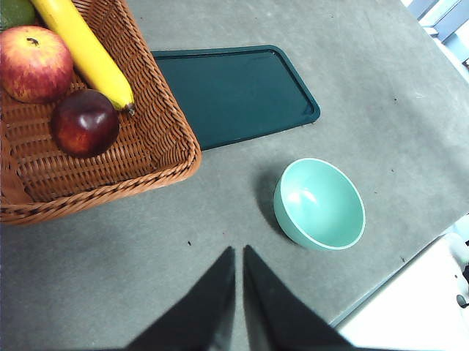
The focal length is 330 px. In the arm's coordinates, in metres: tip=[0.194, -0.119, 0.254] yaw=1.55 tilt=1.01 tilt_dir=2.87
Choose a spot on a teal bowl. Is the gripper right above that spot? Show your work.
Teal bowl: at (320, 204)
Going straight down, the gripper lands at: (149, 346)
Error right in the image ≈ 0.203 m
Error up in the image ≈ 0.181 m
Image right, in the arm's axes = (cos(yaw), sin(yaw)) = (cos(1.55), sin(1.55)) = (0.021, 1.000)
Image up, in the arm's axes = (-sin(yaw), cos(yaw)) = (-1.000, 0.021)
Move = error right × image right + error up × image up = 0.203 × (0.021, 1.000) + 0.181 × (-1.000, 0.021) = (-0.177, 0.207) m
Goal = tip + move = (0.194, -0.119) + (-0.177, 0.207) = (0.017, 0.088) m
Length of the move = √((-0.177)² + 0.207²) = 0.272 m
Lined up (within 0.02 m)? 0.272 ≥ 0.02, so no
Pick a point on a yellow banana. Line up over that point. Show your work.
Yellow banana: at (84, 51)
Going straight down, the gripper lands at: (149, 346)
Error right in the image ≈ -0.121 m
Error up in the image ≈ 0.275 m
Image right, in the arm's axes = (cos(yaw), sin(yaw)) = (cos(1.55), sin(1.55)) = (0.021, 1.000)
Image up, in the arm's axes = (-sin(yaw), cos(yaw)) = (-1.000, 0.021)
Move = error right × image right + error up × image up = -0.121 × (0.021, 1.000) + 0.275 × (-1.000, 0.021) = (-0.278, -0.115) m
Goal = tip + move = (0.194, -0.119) + (-0.278, -0.115) = (-0.084, -0.234) m
Length of the move = √((-0.278)² + (-0.115)²) = 0.301 m
Lined up already (within 0.02 m)? 0.301 ≥ 0.02, so no
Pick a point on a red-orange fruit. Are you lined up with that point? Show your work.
Red-orange fruit: at (36, 63)
Going straight down, the gripper lands at: (149, 346)
Error right in the image ≈ -0.150 m
Error up in the image ≈ 0.218 m
Image right, in the arm's axes = (cos(yaw), sin(yaw)) = (cos(1.55), sin(1.55)) = (0.021, 1.000)
Image up, in the arm's axes = (-sin(yaw), cos(yaw)) = (-1.000, 0.021)
Move = error right × image right + error up × image up = -0.150 × (0.021, 1.000) + 0.218 × (-1.000, 0.021) = (-0.221, -0.145) m
Goal = tip + move = (0.194, -0.119) + (-0.221, -0.145) = (-0.027, -0.264) m
Length of the move = √((-0.221)² + (-0.145)²) = 0.264 m
Lined up (within 0.02 m)? 0.264 ≥ 0.02, so no
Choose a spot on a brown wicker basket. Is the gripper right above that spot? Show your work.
Brown wicker basket: at (157, 140)
Going straight down, the gripper lands at: (149, 346)
Error right in the image ≈ -0.027 m, after correcting for the viewing angle (in raw pixels, the point is right of the landing spot)
Error up in the image ≈ 0.204 m
Image right, in the arm's axes = (cos(yaw), sin(yaw)) = (cos(1.55), sin(1.55)) = (0.021, 1.000)
Image up, in the arm's axes = (-sin(yaw), cos(yaw)) = (-1.000, 0.021)
Move = error right × image right + error up × image up = -0.027 × (0.021, 1.000) + 0.204 × (-1.000, 0.021) = (-0.205, -0.023) m
Goal = tip + move = (0.194, -0.119) + (-0.205, -0.023) = (-0.011, -0.142) m
Length of the move = √((-0.205)² + (-0.023)²) = 0.206 m
Lined up (within 0.02 m)? 0.206 ≥ 0.02, so no
